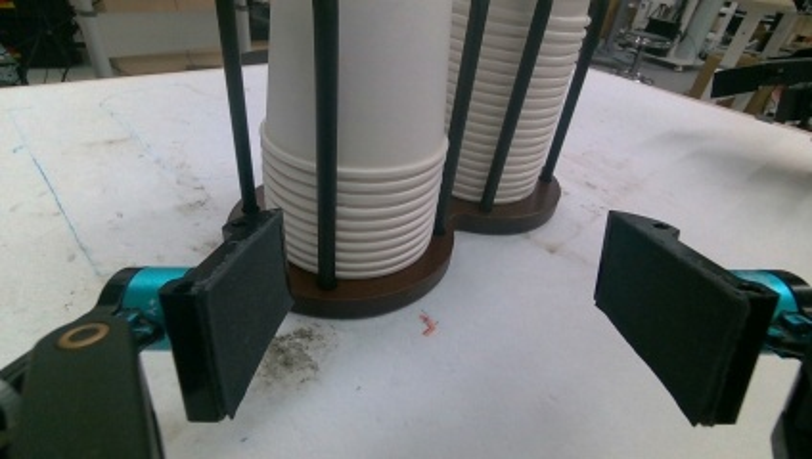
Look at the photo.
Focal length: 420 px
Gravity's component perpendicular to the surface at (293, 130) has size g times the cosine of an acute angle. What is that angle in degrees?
86 degrees
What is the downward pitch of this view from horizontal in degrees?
34 degrees
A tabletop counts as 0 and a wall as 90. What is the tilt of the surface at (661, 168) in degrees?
0 degrees
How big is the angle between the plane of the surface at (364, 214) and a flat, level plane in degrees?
88 degrees
